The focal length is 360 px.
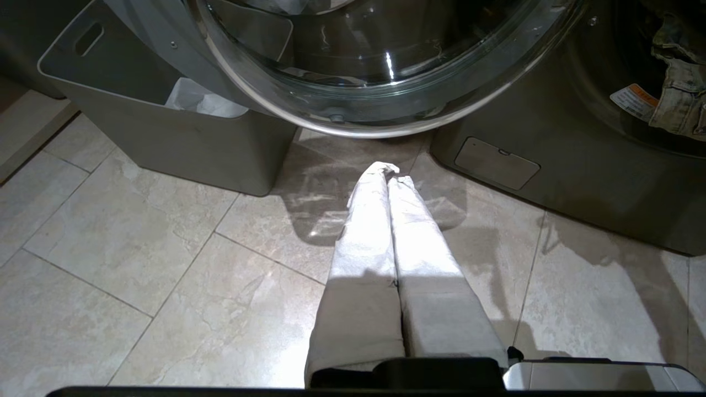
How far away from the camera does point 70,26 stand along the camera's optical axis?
64.3 cm

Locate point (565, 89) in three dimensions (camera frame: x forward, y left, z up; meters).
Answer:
(0.592, -0.353, 0.189)

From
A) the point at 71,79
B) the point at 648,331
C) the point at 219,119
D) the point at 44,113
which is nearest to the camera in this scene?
the point at 219,119

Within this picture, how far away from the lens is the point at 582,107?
604 mm

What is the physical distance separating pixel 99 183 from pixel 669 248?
1.33 m

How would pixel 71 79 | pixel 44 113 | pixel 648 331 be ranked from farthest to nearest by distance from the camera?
pixel 44 113, pixel 648 331, pixel 71 79

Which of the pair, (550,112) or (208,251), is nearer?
(550,112)

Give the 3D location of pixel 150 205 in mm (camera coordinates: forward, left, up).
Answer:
(828, 460, -6)

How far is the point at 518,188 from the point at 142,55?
0.90 m

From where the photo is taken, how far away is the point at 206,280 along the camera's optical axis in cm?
76.0

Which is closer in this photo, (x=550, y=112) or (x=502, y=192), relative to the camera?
(x=550, y=112)

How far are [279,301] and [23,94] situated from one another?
867 millimetres

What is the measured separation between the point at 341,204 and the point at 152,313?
1.483 feet

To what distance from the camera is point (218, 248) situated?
0.79m

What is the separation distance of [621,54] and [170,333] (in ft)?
3.03

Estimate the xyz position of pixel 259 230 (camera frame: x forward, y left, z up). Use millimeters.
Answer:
(813, 207, -61)

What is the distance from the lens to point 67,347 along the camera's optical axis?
2.269ft

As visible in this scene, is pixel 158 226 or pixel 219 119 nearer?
pixel 219 119

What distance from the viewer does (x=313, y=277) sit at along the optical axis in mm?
773

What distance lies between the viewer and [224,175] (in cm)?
77.1

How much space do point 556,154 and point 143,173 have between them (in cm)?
91.4

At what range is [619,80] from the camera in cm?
57.6

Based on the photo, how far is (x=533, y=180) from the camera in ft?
2.60
